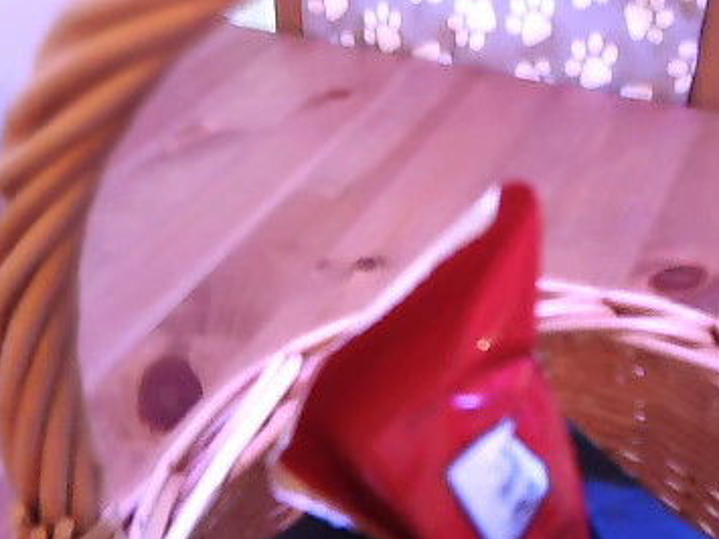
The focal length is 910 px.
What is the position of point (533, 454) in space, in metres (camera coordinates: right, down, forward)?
(0.016, 0.017, 0.083)

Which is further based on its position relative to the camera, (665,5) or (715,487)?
(665,5)

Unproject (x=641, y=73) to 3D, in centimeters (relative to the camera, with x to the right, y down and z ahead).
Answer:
(17.5, -12.2, 55.3)

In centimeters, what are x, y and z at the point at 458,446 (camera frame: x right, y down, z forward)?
(0.9, 1.6, 8.1)

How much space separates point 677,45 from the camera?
538 millimetres

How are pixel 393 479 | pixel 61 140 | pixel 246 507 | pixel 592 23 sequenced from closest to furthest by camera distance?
pixel 393 479 < pixel 61 140 < pixel 246 507 < pixel 592 23

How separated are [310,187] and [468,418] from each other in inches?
16.80

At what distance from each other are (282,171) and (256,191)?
2.2cm

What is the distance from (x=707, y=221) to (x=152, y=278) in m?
0.276

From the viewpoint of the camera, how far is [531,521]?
0.267 feet

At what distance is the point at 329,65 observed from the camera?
2.018 feet

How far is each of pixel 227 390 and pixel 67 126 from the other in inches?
5.42

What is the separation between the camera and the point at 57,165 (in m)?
0.113

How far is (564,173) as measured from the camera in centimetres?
49.1

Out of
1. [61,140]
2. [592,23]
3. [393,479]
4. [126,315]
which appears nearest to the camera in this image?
[393,479]

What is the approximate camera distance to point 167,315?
43.4 centimetres

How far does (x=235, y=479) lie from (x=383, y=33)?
1.491 ft

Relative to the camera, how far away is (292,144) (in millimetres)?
539

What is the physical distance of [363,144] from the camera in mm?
534

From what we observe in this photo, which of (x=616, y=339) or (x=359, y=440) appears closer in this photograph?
(x=359, y=440)

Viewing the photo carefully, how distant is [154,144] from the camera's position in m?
0.554

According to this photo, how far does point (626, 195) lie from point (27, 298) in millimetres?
396

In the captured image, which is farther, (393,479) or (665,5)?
(665,5)
